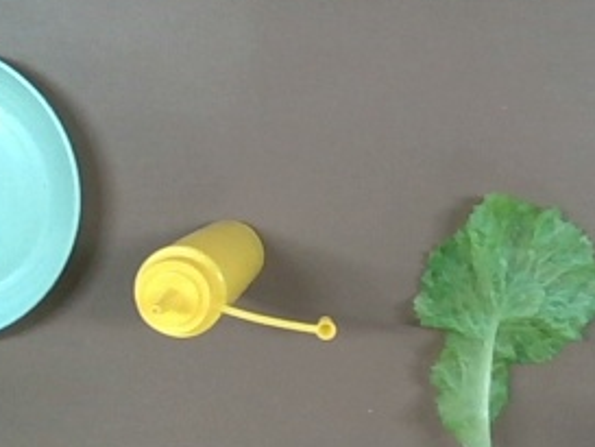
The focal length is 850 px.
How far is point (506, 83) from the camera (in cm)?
55.4
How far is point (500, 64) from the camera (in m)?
0.553
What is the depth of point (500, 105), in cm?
55.6
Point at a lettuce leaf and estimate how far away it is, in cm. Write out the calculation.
Position in the image: (506, 299)
Endpoints: (434, 394), (563, 218)
Size in the image = sqrt((563 - 434)^2 + (394 - 218)^2) = 218 px
Actual size: about 14.3 cm
Depth = focal length * actual size / size in the image = 850 * 14.3 / 218 = 55.8 cm
